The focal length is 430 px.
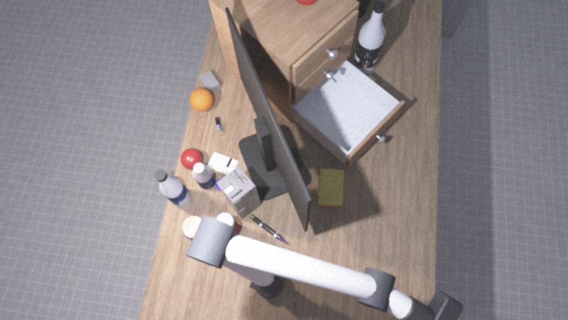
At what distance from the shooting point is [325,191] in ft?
4.17

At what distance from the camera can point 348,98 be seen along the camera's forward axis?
1406 millimetres

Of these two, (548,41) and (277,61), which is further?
(548,41)

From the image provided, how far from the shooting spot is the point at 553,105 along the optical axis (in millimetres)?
2061

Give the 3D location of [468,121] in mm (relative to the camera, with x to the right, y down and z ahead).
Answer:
(885, -184, 2041)

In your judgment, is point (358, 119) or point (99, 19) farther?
point (99, 19)

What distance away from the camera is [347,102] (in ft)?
4.60

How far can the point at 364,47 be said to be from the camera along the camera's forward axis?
1.31 meters

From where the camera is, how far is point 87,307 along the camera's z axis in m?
1.79

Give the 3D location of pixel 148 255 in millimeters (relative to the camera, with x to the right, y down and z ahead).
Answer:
(-589, 415, 1855)

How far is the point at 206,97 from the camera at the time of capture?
53.54 inches

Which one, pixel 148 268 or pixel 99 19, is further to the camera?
pixel 99 19

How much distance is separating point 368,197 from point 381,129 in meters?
0.21

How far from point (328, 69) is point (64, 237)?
1407mm

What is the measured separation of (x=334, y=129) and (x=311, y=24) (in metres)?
0.37

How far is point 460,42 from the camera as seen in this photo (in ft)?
7.21

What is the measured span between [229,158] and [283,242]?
1.040 ft
